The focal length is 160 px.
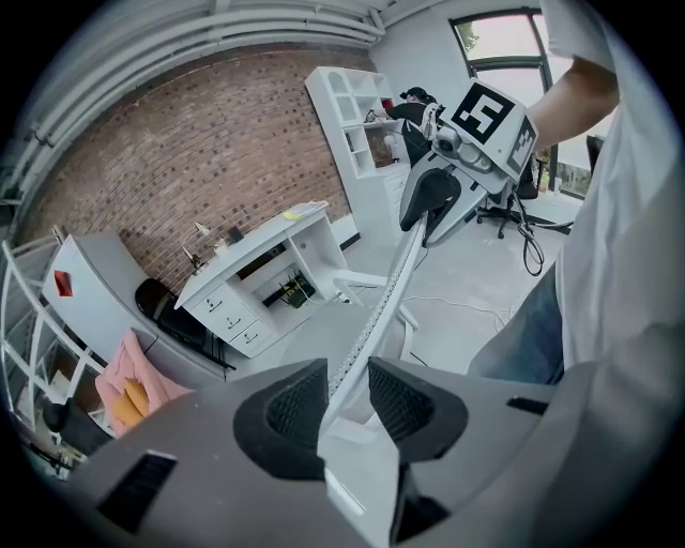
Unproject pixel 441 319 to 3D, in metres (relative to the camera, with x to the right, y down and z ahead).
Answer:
(0.633, 0.292, 0.950)

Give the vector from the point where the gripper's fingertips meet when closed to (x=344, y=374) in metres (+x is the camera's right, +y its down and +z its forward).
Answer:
(-0.009, 0.018, -0.004)

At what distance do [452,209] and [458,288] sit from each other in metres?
1.177

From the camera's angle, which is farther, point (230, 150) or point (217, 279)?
point (230, 150)

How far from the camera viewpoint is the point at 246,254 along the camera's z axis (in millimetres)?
902

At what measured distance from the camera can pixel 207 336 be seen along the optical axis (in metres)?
1.117

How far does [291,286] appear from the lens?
5.553 ft

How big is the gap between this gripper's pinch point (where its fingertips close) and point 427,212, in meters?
0.209

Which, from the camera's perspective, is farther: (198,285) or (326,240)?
(326,240)

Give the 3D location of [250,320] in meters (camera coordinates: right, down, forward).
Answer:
(-0.698, 0.338, 1.078)

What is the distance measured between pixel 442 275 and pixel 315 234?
118.6cm

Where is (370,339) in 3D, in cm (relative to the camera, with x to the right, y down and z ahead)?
(2.0, 4.9, 11.7)

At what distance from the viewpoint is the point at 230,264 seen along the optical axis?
86.4 cm

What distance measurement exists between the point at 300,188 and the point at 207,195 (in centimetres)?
86.5

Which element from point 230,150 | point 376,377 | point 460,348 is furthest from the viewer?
point 230,150

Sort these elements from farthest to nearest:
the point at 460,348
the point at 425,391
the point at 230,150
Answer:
the point at 230,150 → the point at 460,348 → the point at 425,391

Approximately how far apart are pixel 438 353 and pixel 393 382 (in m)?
0.971

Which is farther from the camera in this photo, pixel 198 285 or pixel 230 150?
pixel 230 150

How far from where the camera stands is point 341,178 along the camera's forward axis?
1644 millimetres

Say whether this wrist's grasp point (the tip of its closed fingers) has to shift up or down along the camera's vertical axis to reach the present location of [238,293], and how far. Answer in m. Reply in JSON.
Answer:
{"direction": "down", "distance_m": 0.078}

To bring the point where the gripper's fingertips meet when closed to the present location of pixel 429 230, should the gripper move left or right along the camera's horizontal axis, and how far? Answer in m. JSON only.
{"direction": "right", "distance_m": 0.096}

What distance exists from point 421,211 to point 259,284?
1.570m

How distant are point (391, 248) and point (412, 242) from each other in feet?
5.356

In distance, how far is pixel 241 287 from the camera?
3.974 ft

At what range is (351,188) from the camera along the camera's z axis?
1645mm

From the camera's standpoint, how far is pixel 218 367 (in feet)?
3.454

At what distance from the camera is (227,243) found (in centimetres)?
126.2
